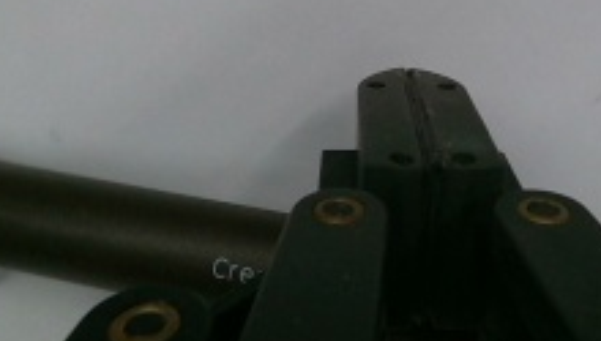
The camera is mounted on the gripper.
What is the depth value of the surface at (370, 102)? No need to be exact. 4 in
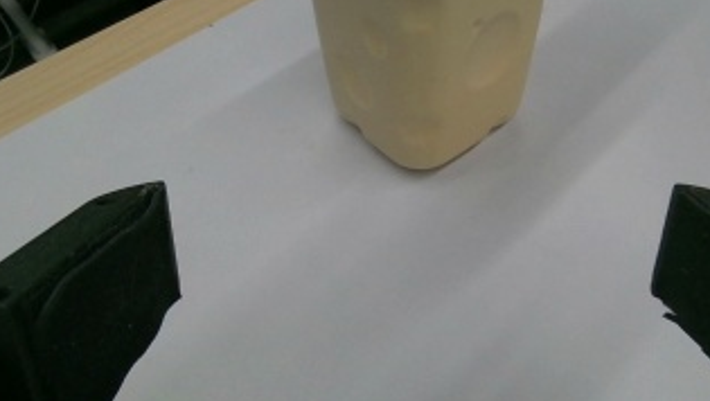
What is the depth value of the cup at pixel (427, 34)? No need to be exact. 7 in
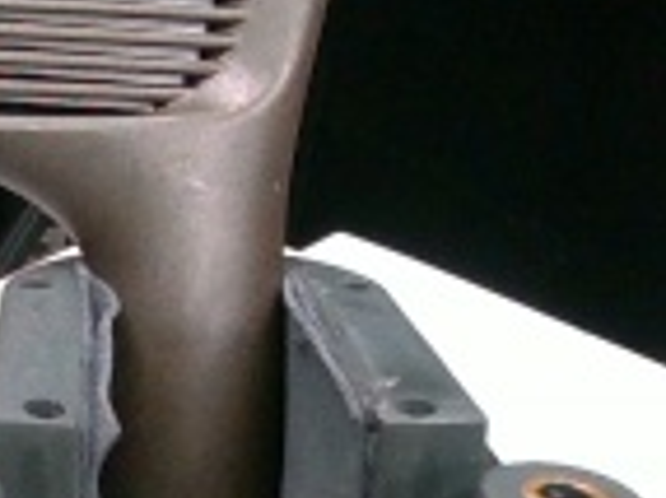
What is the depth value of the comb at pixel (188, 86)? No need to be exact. 4 in
